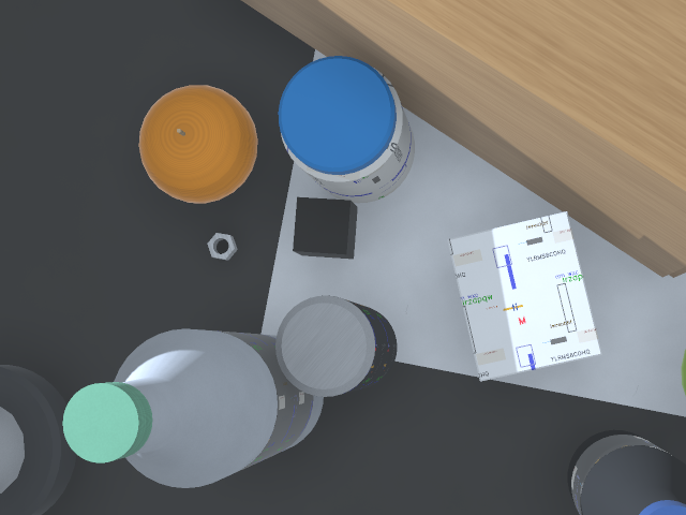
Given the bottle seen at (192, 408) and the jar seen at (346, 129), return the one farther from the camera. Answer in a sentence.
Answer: It would be the jar.
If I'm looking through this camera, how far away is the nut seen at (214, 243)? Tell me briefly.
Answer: About 72.7cm from the camera.
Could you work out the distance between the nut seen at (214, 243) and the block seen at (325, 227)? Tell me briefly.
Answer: About 8.2cm apart.
